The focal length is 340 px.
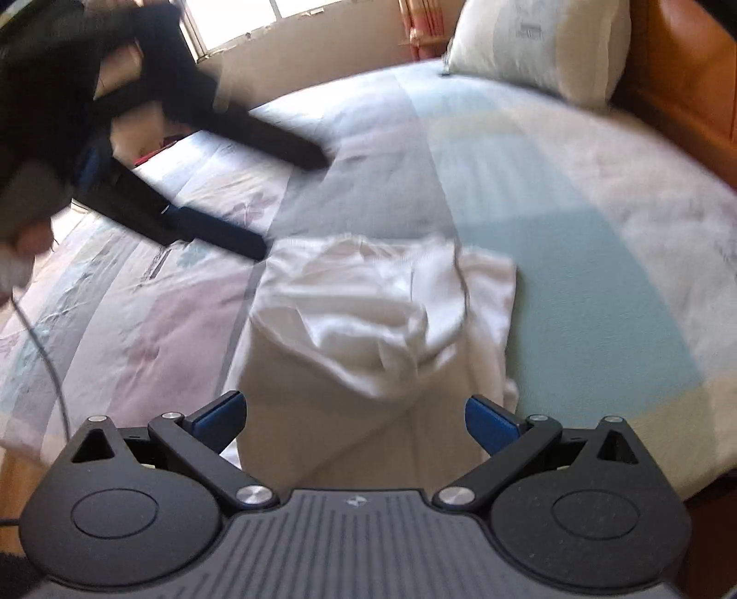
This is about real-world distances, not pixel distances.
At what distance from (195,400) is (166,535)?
27.1 cm

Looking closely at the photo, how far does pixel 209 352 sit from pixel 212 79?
0.289 metres

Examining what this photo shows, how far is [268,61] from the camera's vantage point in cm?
185.1

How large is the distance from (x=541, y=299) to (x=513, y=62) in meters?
0.721

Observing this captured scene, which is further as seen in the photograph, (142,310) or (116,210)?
(142,310)

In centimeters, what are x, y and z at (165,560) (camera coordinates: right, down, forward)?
(-3.1, 3.9, 4.0)

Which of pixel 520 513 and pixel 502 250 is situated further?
pixel 502 250

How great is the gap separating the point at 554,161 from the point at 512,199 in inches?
4.88

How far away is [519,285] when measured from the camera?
10.77 inches

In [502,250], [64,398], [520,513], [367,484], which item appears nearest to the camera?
[520,513]

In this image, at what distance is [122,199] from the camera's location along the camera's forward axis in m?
0.136

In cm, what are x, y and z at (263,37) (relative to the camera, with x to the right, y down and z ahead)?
(-64.1, -196.1, 171.1)

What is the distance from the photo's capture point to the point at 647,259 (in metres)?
0.241

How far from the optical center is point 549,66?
49.2 cm

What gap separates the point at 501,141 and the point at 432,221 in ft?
0.758

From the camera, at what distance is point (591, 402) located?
19.4 cm

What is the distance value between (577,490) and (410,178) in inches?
17.43

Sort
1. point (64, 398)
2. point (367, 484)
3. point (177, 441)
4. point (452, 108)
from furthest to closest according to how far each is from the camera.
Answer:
point (452, 108) → point (64, 398) → point (367, 484) → point (177, 441)

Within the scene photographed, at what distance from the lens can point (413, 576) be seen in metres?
0.042

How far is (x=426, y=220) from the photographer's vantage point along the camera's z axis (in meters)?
0.363

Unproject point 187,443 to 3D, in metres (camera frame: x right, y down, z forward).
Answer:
(-0.043, 0.031, 0.077)

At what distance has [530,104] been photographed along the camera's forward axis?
1.714 ft

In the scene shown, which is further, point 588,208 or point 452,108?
point 452,108
